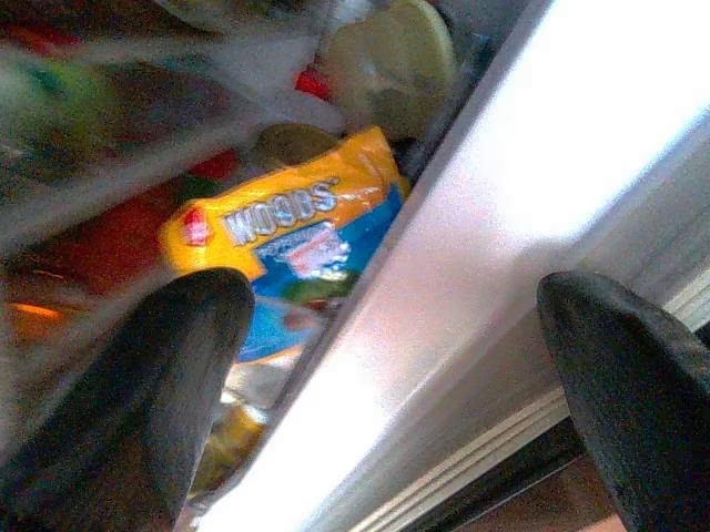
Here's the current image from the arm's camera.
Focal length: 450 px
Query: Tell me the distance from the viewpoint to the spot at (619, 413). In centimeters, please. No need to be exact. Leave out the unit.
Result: 7
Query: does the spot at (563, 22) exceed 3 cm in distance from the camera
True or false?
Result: True
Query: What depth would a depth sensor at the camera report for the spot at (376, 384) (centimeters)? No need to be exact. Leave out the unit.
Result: 13
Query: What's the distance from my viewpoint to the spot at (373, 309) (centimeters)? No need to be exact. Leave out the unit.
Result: 11
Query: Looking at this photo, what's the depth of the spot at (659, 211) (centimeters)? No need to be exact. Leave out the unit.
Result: 9
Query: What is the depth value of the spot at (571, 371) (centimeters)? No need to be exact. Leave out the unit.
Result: 9
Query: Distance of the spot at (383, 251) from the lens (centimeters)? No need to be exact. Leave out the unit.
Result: 11
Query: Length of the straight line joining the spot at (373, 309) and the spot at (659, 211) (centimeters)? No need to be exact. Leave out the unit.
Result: 6
